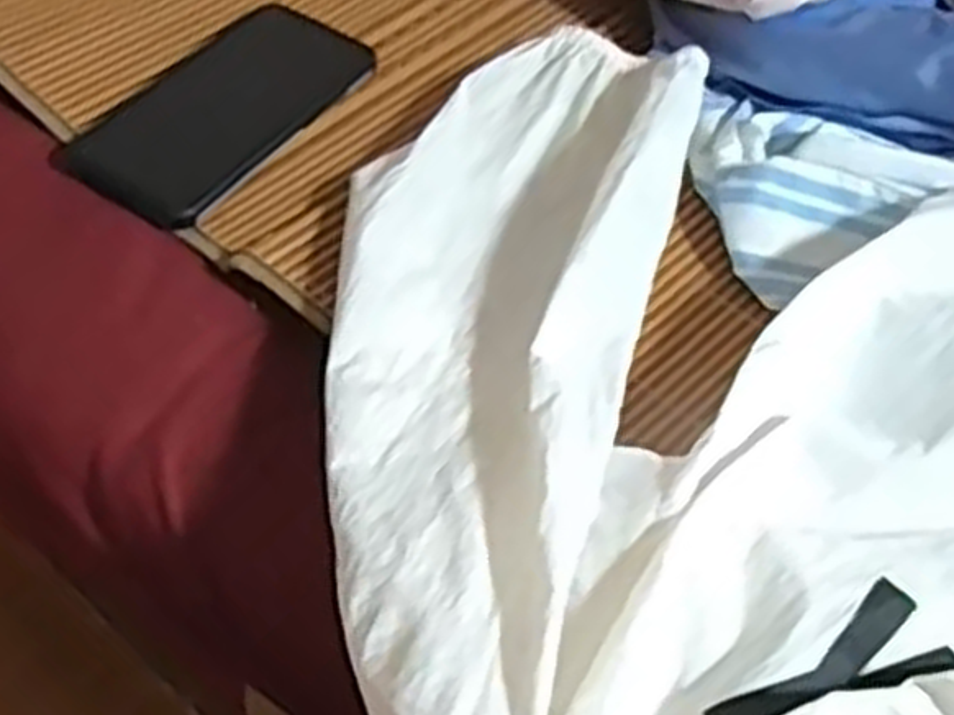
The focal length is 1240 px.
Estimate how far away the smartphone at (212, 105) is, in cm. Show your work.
Edges: (110, 200), (343, 33)
Physical span across the line of sight ≈ 14.6 cm
Span in pixels = √((343 - 110)² + (200 - 33)²) = 287 px
Depth = focal length × physical span / span in pixels = 1240 × 14.6 / 287 = 63.1 cm
